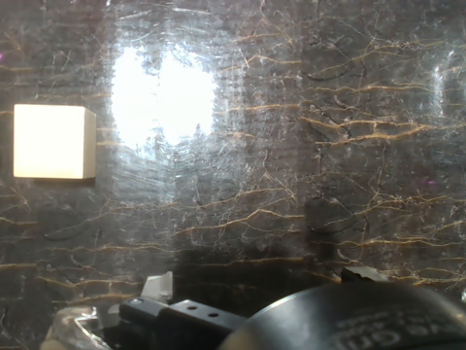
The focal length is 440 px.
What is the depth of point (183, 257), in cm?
42.6
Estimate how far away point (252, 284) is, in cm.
42.5
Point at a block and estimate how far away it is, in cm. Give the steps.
Location: (53, 127)
Endpoints: (54, 105), (54, 178)
Apparent size = 178 - 105 = 73 px
Real size ≈ 6.0 cm
Depth = focal length · real size / apparent size = 440 · 6.0 / 73 = 36.2 cm
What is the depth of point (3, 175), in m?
0.43
